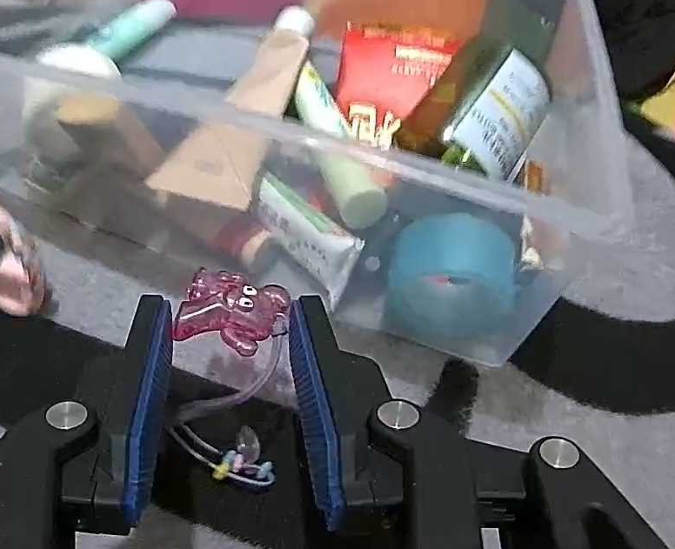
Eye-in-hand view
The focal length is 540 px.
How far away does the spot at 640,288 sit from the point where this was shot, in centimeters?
Depth: 18.6 centimeters.
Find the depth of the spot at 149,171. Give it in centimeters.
Its depth is about 14.4 centimeters.
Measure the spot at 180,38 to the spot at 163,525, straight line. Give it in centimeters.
Estimated: 24.2 centimeters.
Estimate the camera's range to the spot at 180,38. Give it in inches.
It's roughly 10.3 inches from the lens.
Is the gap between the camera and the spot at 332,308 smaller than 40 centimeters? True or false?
true
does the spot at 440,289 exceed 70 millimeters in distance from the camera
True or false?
true
